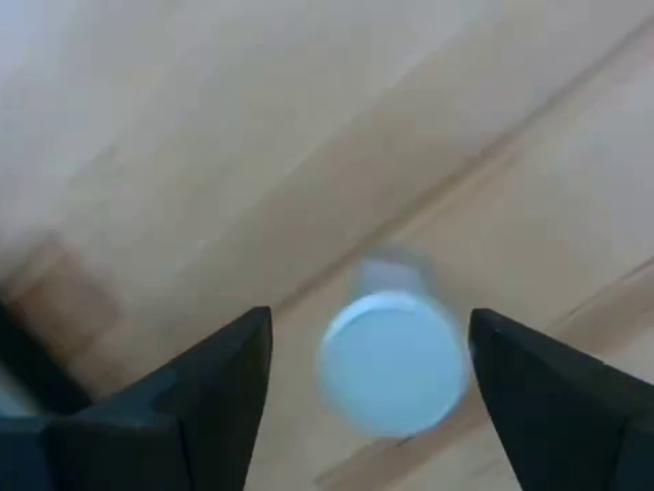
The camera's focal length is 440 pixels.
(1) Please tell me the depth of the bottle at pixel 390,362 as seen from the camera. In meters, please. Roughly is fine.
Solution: about 0.09 m
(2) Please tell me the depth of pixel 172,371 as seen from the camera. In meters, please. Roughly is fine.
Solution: about 0.07 m
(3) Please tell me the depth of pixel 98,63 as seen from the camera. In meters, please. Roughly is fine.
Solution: about 0.14 m
